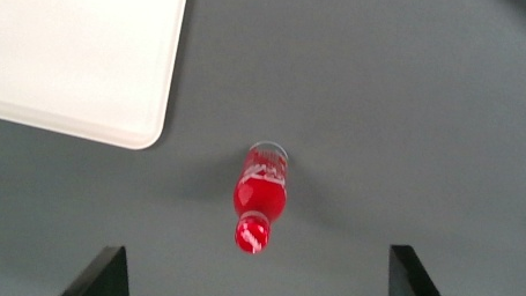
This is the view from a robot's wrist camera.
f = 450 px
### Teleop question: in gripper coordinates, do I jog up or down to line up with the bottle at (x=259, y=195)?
Go down.

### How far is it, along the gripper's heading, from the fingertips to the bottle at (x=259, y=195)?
25.3cm in the pointing direction.

